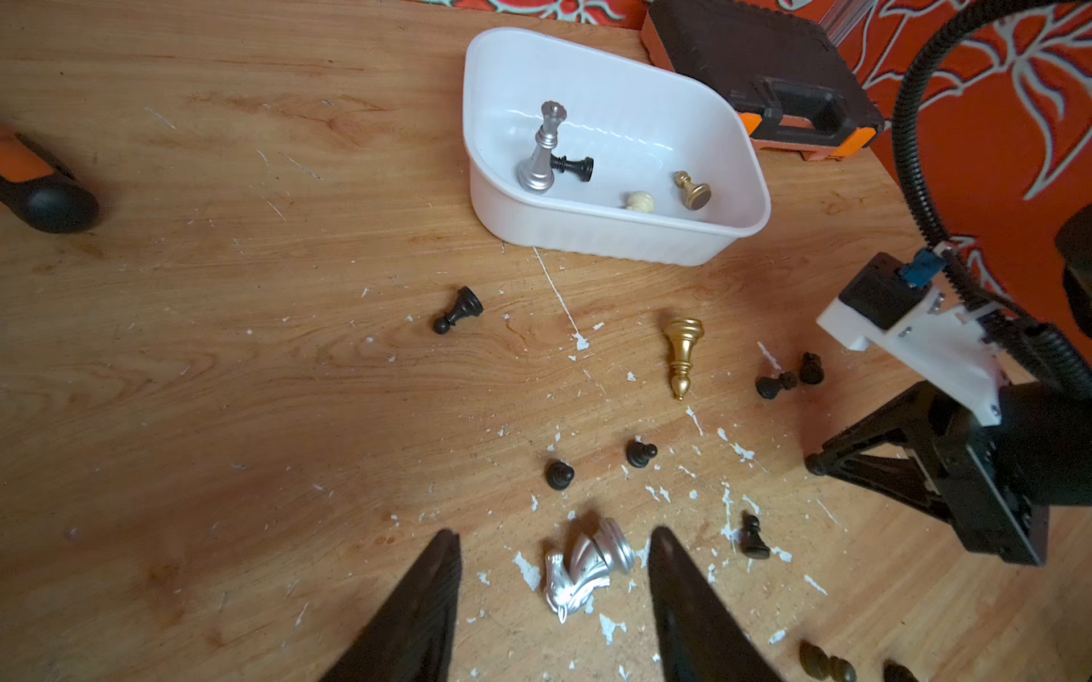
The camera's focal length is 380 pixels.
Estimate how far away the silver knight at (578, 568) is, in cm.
20.0
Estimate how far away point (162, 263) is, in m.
0.221
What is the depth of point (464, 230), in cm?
29.1
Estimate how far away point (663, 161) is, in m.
0.388
